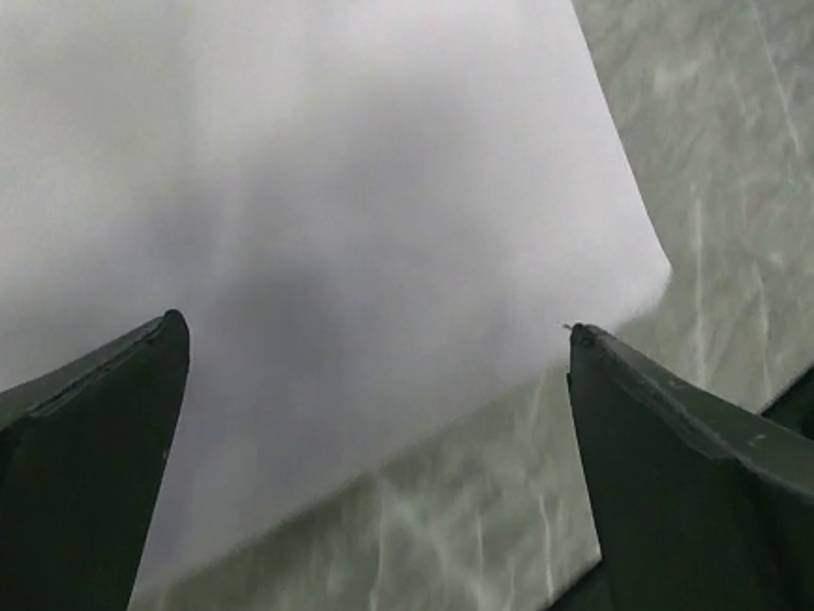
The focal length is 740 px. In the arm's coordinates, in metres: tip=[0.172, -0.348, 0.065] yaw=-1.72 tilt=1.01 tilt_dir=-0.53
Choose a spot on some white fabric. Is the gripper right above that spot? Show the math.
White fabric: at (229, 59)
Going straight down, the gripper lands at: (301, 324)
Offset right in the picture ≈ -0.021 m
Offset up in the picture ≈ 0.063 m
Picture right, in the arm's axes = (cos(yaw), sin(yaw)) = (cos(-1.72), sin(-1.72)) = (-0.149, -0.989)
Picture up, in the arm's axes = (-sin(yaw), cos(yaw)) = (0.989, -0.149)
Move = offset right × picture right + offset up × picture up = -0.021 × (-0.149, -0.989) + 0.063 × (0.989, -0.149) = (0.065, 0.011) m
Goal = tip + move = (0.172, -0.348) + (0.065, 0.011) = (0.237, -0.337) m
Distance to move = √(0.065² + 0.011²) = 0.066 m
Lined up (within 0.02 m)? 0.066 ≥ 0.02, so no
